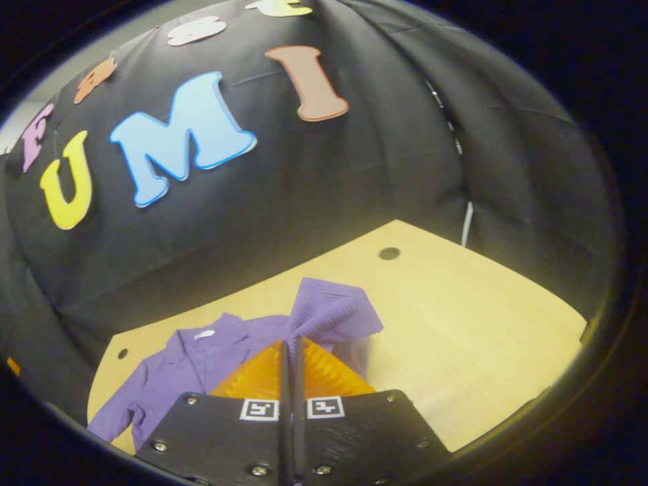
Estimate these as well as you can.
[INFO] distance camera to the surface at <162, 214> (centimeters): 42.5
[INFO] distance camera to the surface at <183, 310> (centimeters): 52.3
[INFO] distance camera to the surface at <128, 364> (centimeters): 31.0
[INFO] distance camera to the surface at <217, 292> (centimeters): 53.9
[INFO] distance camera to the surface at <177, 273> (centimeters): 48.5
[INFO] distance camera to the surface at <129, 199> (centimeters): 38.2
